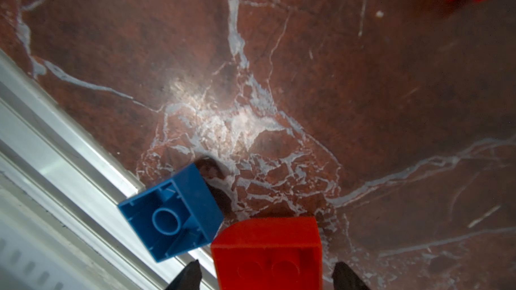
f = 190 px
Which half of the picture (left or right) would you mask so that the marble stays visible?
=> left
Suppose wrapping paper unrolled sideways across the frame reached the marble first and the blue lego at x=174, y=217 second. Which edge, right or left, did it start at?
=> right
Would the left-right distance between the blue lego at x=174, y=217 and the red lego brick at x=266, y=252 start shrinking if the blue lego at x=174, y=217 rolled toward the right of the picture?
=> yes
